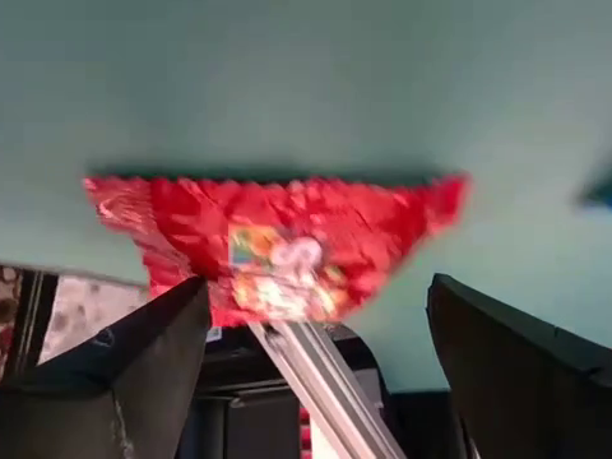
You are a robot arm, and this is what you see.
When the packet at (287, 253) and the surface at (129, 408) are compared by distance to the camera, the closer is the surface at (129, 408).
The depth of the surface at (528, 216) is 111 millimetres.
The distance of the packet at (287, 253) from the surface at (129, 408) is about 56 millimetres.
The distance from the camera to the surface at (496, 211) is 109 millimetres.
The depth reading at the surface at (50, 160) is 91 millimetres.
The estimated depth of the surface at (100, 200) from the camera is 99 millimetres.
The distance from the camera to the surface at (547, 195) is 103 millimetres.
